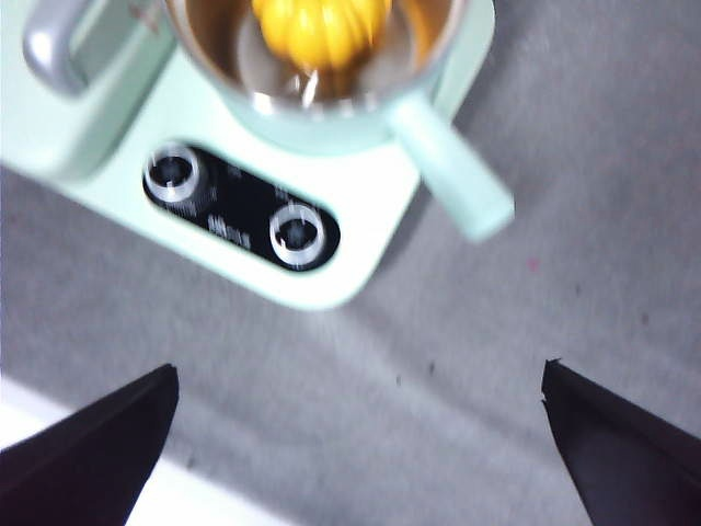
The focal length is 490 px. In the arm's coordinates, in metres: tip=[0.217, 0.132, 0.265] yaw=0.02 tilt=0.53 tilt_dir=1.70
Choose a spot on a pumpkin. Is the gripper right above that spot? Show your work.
Pumpkin: at (320, 31)
Spot straight below the gripper: (377, 353)
Gap right in the picture ~ -0.032 m
Gap up in the picture ~ 0.182 m
Picture right, in the arm's axes = (cos(yaw), sin(yaw)) = (cos(0.02), sin(0.02)) = (1.000, 0.020)
Picture up, in the arm's axes = (-sin(yaw), cos(yaw)) = (-0.020, 1.000)
Move = gap right * picture right + gap up * picture up = -0.032 * (1.000, 0.020) + 0.182 * (-0.020, 1.000) = (-0.036, 0.181) m
New position = tip + move = (0.217, 0.132) + (-0.036, 0.181) = (0.181, 0.313) m
Length of the move = sqrt((-0.036)**2 + 0.181**2) = 0.185 m
Lined up (within 0.02 m)? 0.185 >= 0.02, so no
